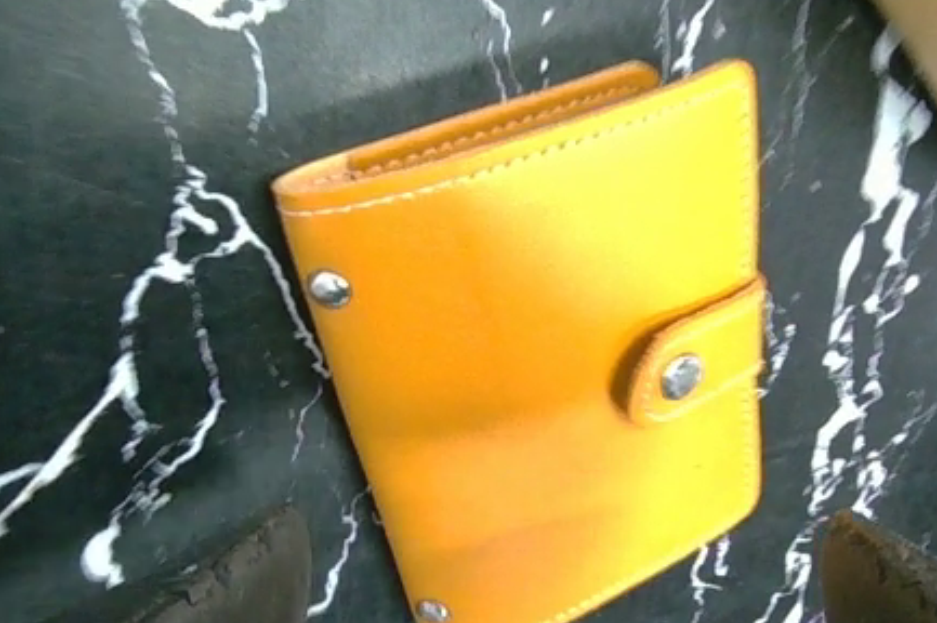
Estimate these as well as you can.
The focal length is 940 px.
pointing line of jaws within 1 centimetre of the small orange leather card holder near (526, 239)
Answer yes or no. No.
How much farther forward along the gripper's pointing direction is the small orange leather card holder near (526, 239) than the fingertips? Report lengths in centimeters. 3.3 centimetres.
